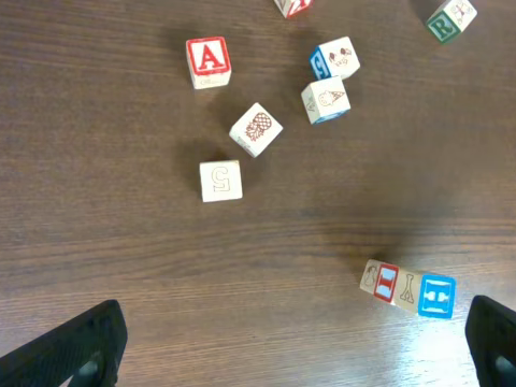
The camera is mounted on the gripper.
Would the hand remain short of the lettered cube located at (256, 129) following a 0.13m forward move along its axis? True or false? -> True
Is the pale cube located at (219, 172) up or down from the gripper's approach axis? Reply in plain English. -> For pointing at the pale cube located at (219, 172), the required vertical shift in the gripper's own frame is down.
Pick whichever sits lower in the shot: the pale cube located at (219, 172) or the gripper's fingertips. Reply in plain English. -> The gripper's fingertips are lower in the shot.
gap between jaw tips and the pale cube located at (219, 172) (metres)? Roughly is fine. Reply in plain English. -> From the fingertips, the distance to the pale cube located at (219, 172) comes to 0.20m.
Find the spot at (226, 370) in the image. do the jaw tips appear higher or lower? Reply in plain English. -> In the image, the jaw tips appear higher than the spot at (226, 370).
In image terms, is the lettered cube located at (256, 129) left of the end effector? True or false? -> True
